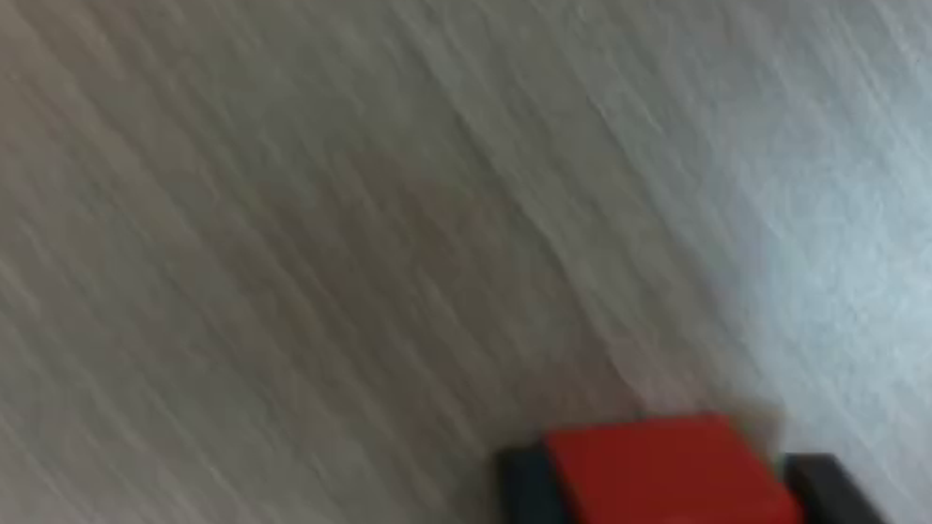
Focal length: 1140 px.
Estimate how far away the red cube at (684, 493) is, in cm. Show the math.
Physical size ≈ 2.6 cm
Edge pixels: (568, 493), (790, 493)
Size in the image = 790 − 568 = 222 px
Depth = focal length × physical size / size in the image = 1140 × 2.6 / 222 = 13.4 cm
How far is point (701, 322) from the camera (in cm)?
16.1
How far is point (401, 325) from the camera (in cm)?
15.6
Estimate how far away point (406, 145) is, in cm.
15.2
